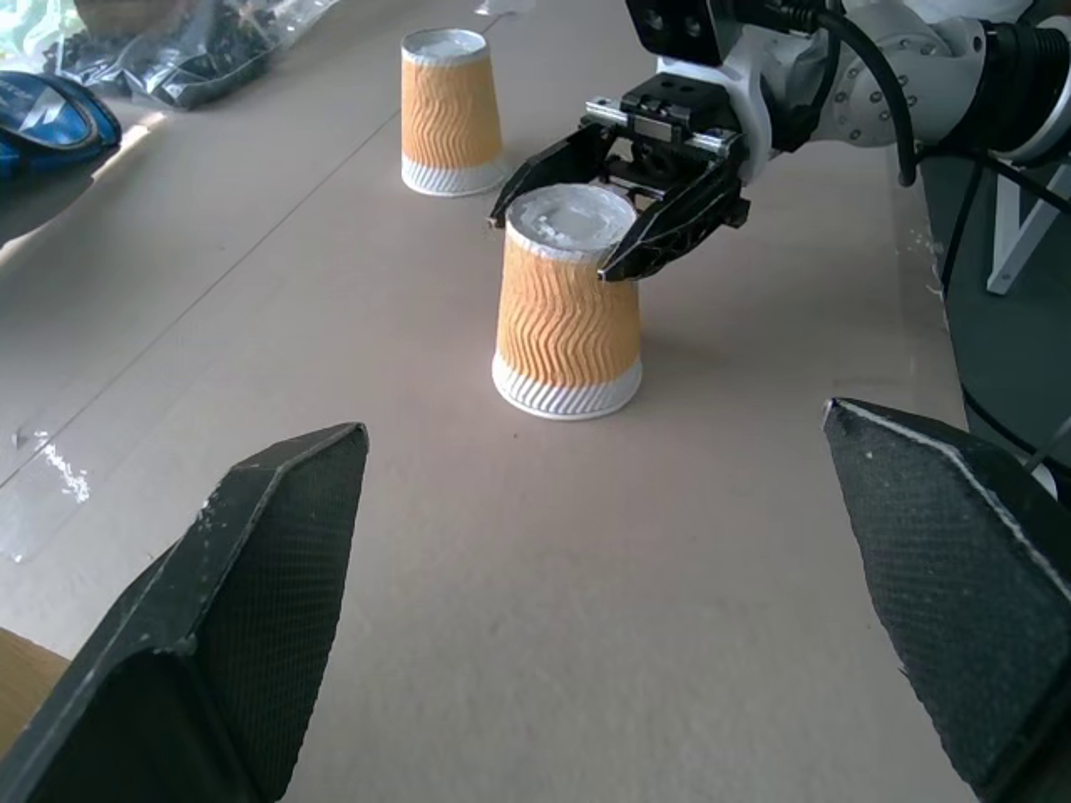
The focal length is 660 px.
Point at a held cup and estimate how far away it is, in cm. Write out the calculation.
Position in the image: (569, 310)
Endpoints: (567, 184), (567, 419)
Apparent span = 419 − 184 = 235 px
Actual span ≈ 10.1 cm
Depth = focal length × actual span / apparent span = 660 × 10.1 / 235 = 28.4 cm
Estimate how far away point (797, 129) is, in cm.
29.3
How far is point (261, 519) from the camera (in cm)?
6.7
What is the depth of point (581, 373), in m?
0.287
